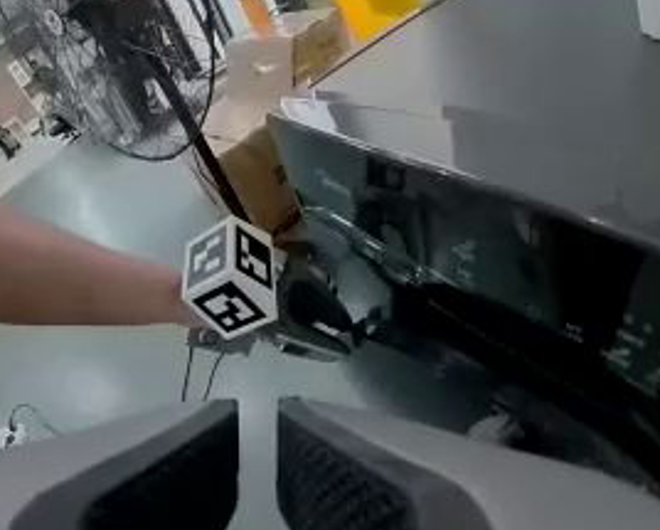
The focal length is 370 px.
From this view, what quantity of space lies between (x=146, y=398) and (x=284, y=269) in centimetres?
106.1

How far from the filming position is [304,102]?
0.344 metres

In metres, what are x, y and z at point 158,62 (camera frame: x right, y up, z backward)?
(-0.384, 0.468, -0.725)

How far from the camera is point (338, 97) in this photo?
0.327m

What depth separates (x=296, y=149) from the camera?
345mm

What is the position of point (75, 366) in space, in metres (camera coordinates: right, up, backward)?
(-1.031, -0.447, -1.307)

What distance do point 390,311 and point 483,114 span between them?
23.0 centimetres

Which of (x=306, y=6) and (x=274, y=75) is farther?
(x=306, y=6)

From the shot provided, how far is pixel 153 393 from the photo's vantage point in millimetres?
1167

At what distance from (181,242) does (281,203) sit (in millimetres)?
595

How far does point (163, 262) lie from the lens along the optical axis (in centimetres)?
159.9

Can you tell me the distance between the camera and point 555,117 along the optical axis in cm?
21.3

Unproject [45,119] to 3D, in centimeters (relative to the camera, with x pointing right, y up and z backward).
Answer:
(-365.5, 186.6, -374.1)

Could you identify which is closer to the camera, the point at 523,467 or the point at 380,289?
the point at 523,467

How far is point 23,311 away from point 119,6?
2.274ft

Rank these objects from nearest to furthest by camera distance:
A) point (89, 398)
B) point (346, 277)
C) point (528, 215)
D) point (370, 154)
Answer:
point (528, 215), point (370, 154), point (346, 277), point (89, 398)

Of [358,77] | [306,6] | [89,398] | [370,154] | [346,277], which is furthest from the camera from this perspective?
[306,6]

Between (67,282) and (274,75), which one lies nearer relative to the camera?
(67,282)

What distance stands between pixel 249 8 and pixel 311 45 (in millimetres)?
396

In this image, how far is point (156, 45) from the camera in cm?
71.0

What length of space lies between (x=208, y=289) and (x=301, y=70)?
3.685 ft

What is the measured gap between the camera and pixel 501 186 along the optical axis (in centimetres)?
19.1

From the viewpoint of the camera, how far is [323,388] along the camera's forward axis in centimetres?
105.9
